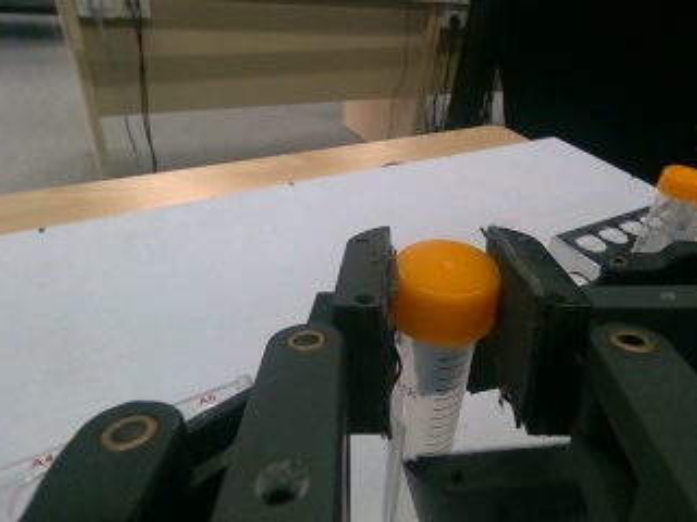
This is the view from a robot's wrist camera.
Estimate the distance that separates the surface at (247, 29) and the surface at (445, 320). 158.0 centimetres
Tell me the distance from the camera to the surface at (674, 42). 97.3 centimetres
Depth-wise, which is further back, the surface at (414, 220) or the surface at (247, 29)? the surface at (247, 29)
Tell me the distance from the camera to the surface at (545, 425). 8.1 centimetres
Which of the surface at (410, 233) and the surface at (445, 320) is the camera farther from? the surface at (410, 233)
